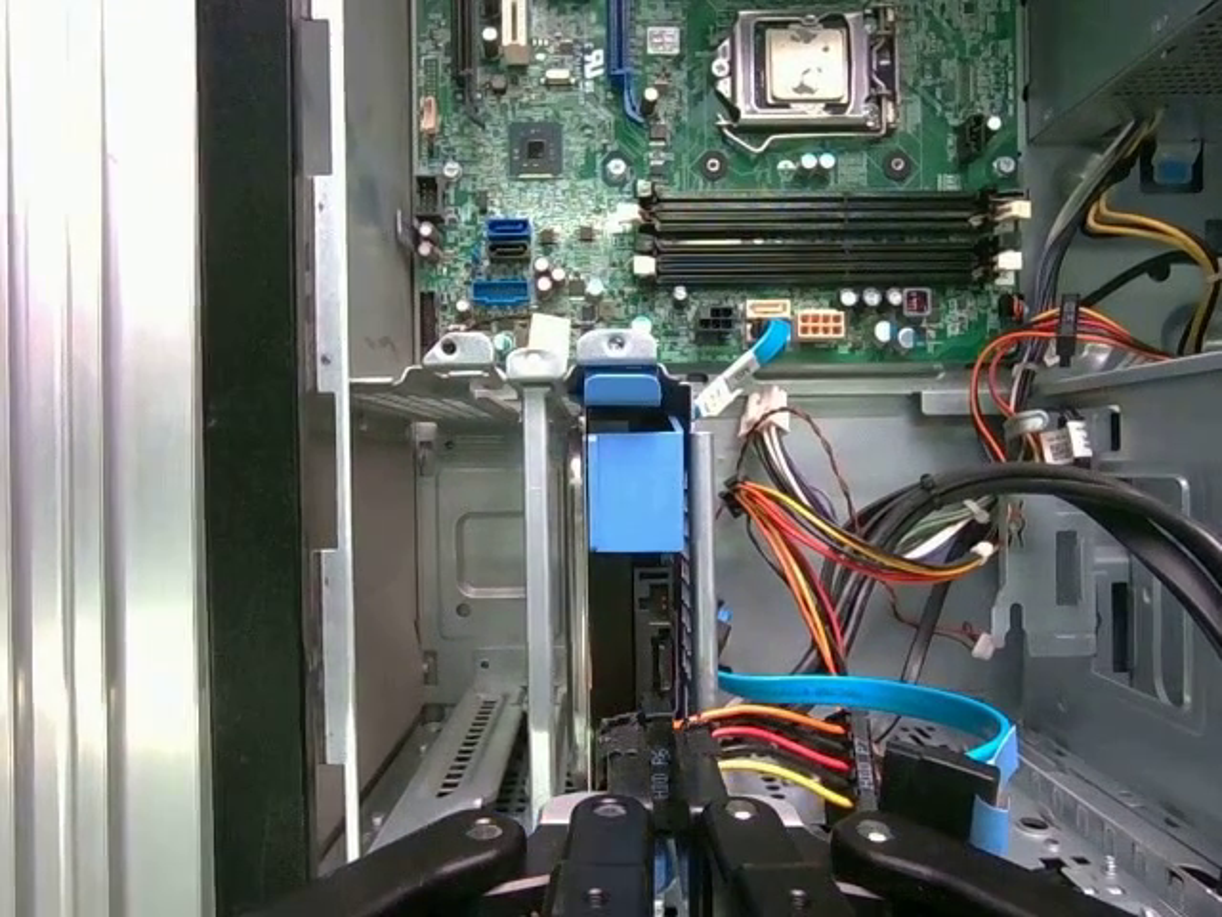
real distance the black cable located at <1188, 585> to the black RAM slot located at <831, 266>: 0.166 m
